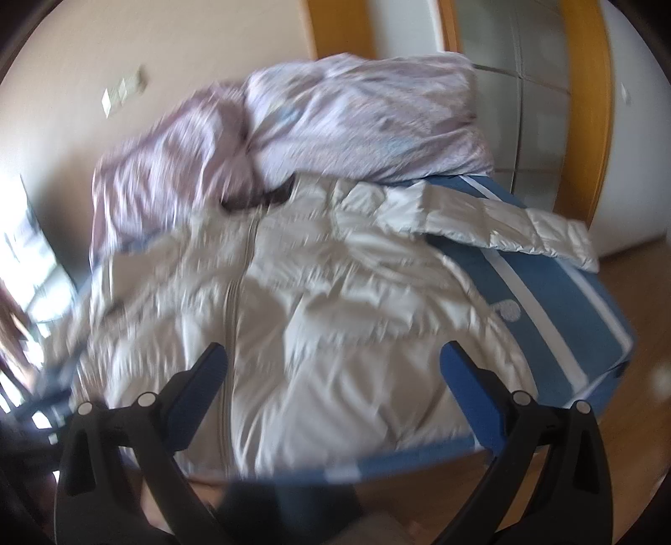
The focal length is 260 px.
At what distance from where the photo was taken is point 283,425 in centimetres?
16.0

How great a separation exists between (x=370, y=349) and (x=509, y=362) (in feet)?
0.40

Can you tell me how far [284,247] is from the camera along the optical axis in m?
0.35

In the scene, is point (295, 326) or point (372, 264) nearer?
point (295, 326)

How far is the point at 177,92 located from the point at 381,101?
584 mm

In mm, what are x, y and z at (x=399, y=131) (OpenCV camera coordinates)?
(142, -309, 489)

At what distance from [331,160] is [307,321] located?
41.1 cm

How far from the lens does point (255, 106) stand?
497 millimetres

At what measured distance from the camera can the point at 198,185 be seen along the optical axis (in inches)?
20.67

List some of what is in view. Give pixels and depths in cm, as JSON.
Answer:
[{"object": "jacket", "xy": [319, 319], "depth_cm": 23.2}]

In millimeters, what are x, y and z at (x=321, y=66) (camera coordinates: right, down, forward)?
(-30, -466, 441)

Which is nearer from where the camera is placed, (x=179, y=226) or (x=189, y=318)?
(x=189, y=318)

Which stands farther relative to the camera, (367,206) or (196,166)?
(196,166)

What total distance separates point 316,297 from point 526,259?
319 millimetres

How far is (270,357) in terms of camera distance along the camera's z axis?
0.23 m

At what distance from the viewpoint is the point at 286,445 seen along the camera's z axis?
0.498ft

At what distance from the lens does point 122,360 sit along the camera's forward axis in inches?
8.36

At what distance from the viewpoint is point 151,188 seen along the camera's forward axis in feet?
1.69
